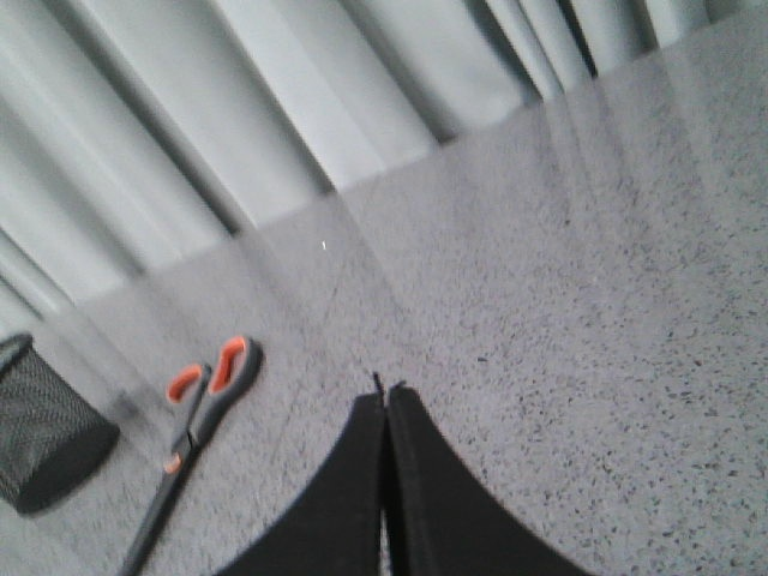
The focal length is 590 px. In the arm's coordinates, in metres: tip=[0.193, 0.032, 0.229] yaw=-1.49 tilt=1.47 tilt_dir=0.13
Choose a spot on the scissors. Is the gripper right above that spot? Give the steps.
Scissors: pixel (204, 396)
Where the gripper would land: below the image
Offset right in the image ≈ -0.190 m
Offset up in the image ≈ 0.230 m
Image right, in the arm's axes = (cos(yaw), sin(yaw)) = (cos(-1.49), sin(-1.49)) = (0.081, -0.997)
Image up, in the arm's axes = (-sin(yaw), cos(yaw)) = (0.997, 0.081)
Move = offset right × image right + offset up × image up = -0.190 × (0.081, -0.997) + 0.230 × (0.997, 0.081) = (0.214, 0.208) m
New position = tip + move = (0.193, 0.032) + (0.214, 0.208) = (0.407, 0.240) m
Length of the move = √(0.214² + 0.208²) = 0.298 m
Lined up (within 0.02 m)? 0.298 ≥ 0.02, so no
